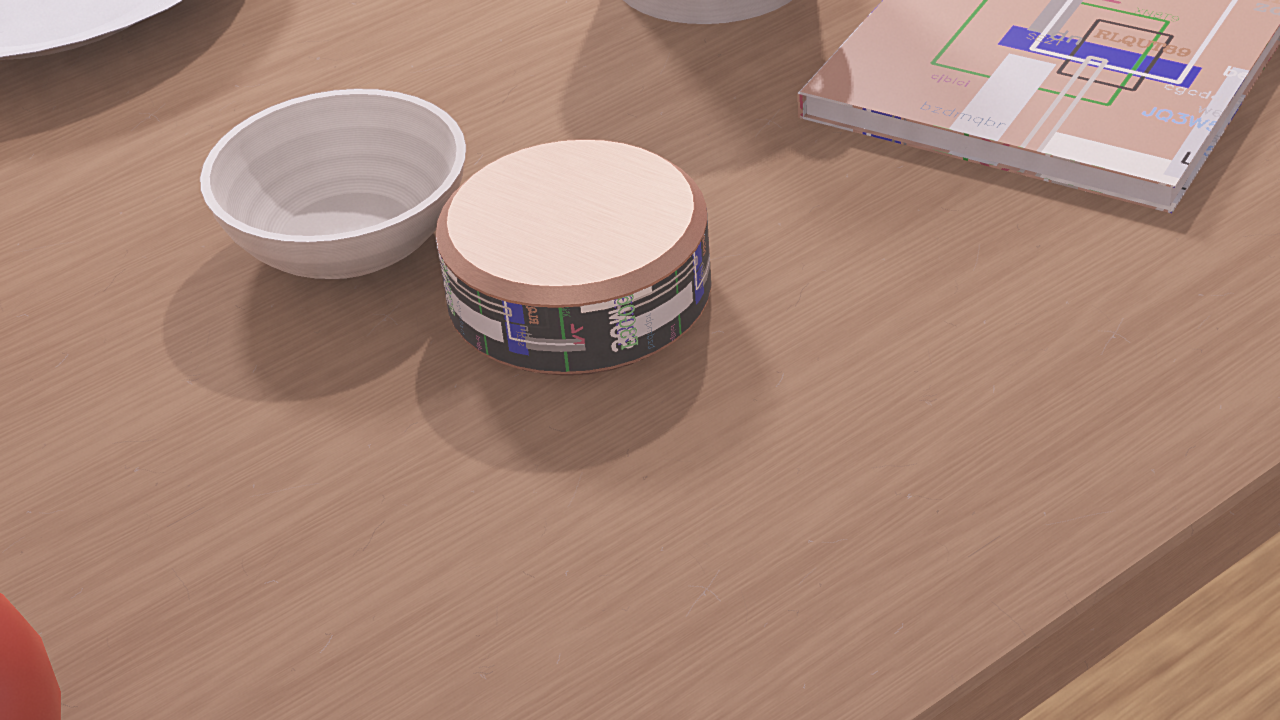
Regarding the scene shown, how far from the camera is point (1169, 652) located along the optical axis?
1.434 meters

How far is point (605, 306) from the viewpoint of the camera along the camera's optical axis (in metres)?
0.631

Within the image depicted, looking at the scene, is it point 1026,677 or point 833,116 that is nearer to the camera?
point 1026,677

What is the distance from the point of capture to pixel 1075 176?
70.7 cm

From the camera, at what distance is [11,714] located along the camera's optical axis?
0.493 m

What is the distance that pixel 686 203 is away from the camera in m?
0.657

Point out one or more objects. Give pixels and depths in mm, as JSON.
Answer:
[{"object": "bowl", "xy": [335, 181], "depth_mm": 729}]

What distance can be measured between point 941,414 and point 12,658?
27.4 centimetres

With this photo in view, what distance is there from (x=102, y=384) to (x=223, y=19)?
220mm

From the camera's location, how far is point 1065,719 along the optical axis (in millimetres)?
1396

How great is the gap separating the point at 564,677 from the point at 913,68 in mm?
293

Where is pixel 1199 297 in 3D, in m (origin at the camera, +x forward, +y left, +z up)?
(0.659, -0.174, 0.019)

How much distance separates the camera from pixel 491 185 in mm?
672

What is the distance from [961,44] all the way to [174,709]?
1.227 feet

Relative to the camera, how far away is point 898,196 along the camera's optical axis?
711 mm

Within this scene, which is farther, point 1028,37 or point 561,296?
point 1028,37

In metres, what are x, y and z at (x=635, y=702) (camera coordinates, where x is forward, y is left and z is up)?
(0.549, 0.001, -0.089)

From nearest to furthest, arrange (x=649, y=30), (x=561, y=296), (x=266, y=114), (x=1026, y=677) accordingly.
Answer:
(x=1026, y=677) → (x=561, y=296) → (x=266, y=114) → (x=649, y=30)
